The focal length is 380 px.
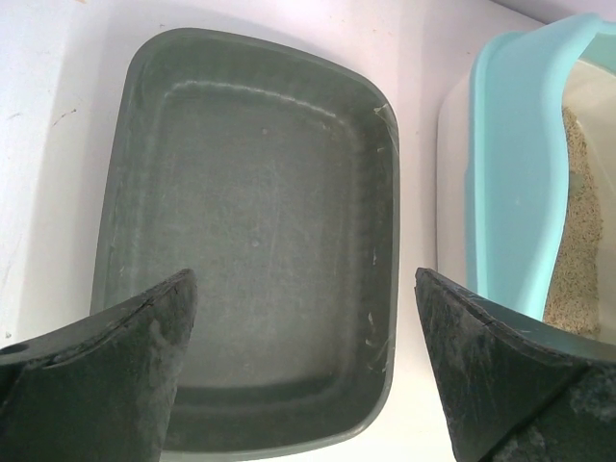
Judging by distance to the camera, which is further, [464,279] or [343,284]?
[343,284]

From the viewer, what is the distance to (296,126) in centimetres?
40.8

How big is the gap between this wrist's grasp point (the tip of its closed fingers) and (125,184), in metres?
0.22

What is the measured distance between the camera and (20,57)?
0.32 m

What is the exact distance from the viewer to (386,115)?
0.38 meters

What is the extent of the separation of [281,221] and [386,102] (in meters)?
0.16

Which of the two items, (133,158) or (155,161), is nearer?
(133,158)

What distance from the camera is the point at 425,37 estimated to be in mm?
495

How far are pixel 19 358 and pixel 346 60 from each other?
0.45 meters

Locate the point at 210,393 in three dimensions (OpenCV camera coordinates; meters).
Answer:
(-0.092, 0.148, 0.342)

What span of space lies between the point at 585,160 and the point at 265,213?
0.51 m

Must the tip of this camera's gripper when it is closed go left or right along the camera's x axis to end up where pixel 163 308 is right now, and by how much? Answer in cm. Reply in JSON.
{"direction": "left", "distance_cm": 4.3}

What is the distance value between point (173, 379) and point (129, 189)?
9.55 inches

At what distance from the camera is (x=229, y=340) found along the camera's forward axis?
0.36 metres

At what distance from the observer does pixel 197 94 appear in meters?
0.37

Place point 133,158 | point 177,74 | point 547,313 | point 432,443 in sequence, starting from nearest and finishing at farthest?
1. point 133,158
2. point 177,74
3. point 432,443
4. point 547,313

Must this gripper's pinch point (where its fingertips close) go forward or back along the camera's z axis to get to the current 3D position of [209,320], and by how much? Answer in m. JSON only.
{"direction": "forward", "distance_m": 0.202}

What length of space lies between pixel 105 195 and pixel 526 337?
0.29 meters

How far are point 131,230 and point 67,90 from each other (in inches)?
5.46

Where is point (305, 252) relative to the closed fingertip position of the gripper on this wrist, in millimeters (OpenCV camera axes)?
(-3, 4, 246)

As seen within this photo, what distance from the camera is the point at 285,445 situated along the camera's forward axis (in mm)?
307

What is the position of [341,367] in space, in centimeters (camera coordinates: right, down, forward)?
(3.2, 14.1, 38.9)

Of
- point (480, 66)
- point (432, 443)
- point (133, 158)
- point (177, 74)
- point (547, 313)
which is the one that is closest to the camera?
point (133, 158)

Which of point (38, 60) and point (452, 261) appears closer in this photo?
point (38, 60)

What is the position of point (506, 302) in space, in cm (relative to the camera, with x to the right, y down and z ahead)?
(18.2, 6.6, 34.5)

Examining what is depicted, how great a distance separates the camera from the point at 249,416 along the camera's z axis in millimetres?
340

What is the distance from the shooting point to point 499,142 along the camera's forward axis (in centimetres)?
36.6
